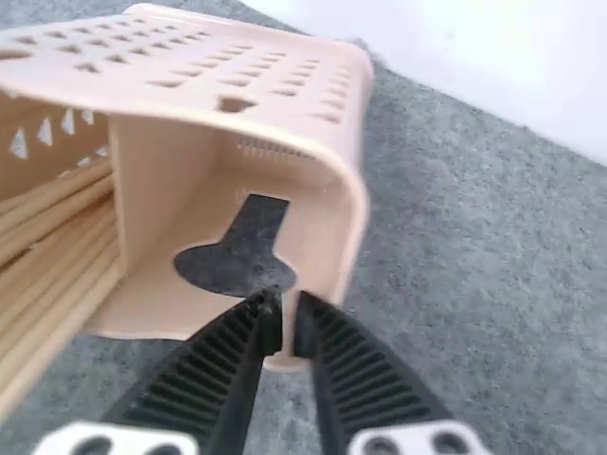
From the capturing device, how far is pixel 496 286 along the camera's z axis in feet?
0.801

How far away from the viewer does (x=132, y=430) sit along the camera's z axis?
0.074 metres

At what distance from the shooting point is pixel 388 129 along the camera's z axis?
0.941ft

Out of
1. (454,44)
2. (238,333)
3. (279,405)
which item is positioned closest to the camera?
(238,333)

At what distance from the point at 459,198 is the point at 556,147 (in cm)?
7.9

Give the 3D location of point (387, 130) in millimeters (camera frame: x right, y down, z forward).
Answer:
(59, -62, 287)

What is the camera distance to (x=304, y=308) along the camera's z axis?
12.3 centimetres

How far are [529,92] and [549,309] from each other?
13.1cm

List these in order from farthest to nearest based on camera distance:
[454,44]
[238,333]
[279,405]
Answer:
[454,44], [279,405], [238,333]

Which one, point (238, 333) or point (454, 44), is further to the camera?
point (454, 44)

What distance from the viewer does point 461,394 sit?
0.723ft

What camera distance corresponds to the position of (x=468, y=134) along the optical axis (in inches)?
11.22

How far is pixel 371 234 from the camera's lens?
10.07 inches

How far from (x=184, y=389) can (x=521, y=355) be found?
0.202m

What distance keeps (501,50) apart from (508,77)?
1.8 cm

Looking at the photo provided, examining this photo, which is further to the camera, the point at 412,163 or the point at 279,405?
the point at 412,163

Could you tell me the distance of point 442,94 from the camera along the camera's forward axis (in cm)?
29.6

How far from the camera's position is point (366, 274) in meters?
0.246

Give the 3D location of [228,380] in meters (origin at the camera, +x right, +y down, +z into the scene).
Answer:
(-0.015, 0.034, 0.093)

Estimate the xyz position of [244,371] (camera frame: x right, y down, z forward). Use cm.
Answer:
(-1.2, 3.3, 9.8)

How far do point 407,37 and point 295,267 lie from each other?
0.165 m

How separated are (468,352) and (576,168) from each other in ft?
0.474
